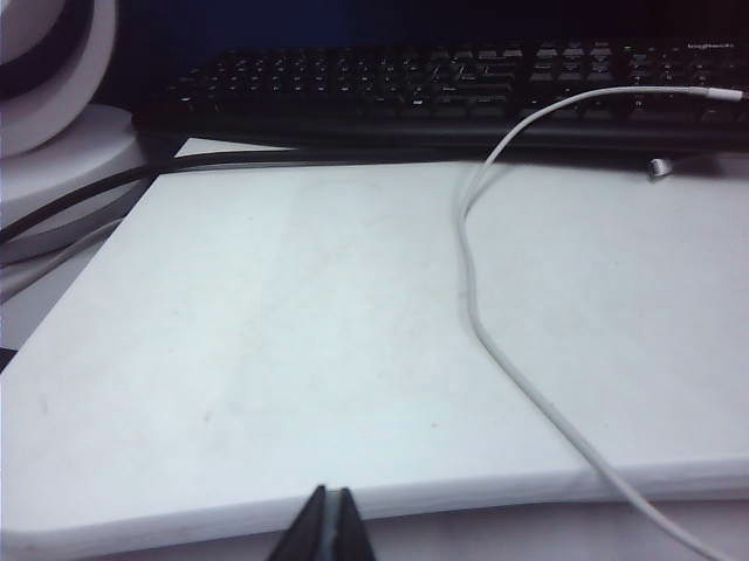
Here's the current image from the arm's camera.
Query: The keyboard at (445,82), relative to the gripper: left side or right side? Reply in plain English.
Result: From what I can see, right.
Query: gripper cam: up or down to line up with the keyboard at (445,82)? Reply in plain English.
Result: Direction: up.
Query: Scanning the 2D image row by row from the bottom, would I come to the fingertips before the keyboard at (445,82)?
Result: Yes.
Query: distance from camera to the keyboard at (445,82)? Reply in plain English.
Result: Roughly 14.8 inches from the viewpoint.
